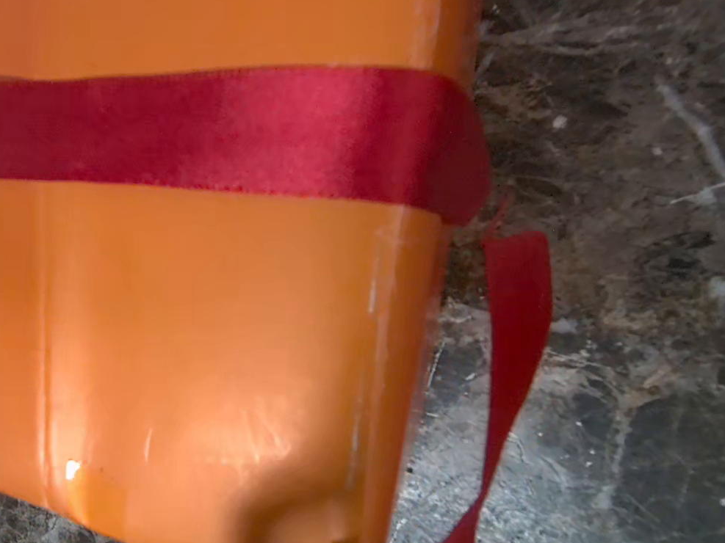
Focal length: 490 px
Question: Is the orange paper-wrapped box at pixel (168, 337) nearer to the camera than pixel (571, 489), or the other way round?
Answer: The orange paper-wrapped box at pixel (168, 337).

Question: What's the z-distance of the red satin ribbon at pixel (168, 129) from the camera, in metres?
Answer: 0.092 metres.

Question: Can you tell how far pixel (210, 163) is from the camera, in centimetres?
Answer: 9.1 centimetres.

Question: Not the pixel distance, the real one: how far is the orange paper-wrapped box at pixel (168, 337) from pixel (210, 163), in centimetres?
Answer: 3.4 centimetres.

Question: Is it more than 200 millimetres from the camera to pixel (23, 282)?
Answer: Nope.

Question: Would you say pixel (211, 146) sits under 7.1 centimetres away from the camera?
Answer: Nope.

